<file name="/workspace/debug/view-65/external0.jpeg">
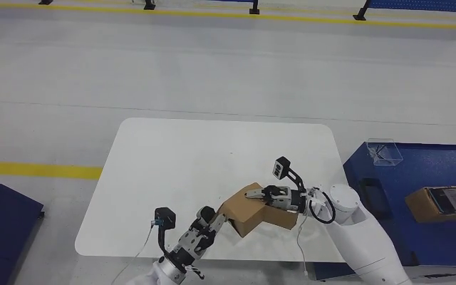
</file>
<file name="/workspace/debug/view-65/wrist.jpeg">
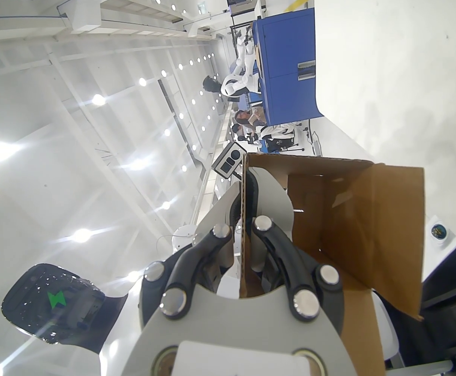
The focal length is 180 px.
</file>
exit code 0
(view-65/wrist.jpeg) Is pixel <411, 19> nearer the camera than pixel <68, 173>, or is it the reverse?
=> pixel <411, 19>
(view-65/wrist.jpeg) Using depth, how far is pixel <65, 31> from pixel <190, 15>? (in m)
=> Around 4.29 metres, point to point.
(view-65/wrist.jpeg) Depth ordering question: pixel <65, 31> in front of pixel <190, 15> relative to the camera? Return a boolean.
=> true
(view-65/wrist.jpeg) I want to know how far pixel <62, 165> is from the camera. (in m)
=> Estimated at 3.41 metres.
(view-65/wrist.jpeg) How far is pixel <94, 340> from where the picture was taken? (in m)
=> 0.43 metres from the camera.
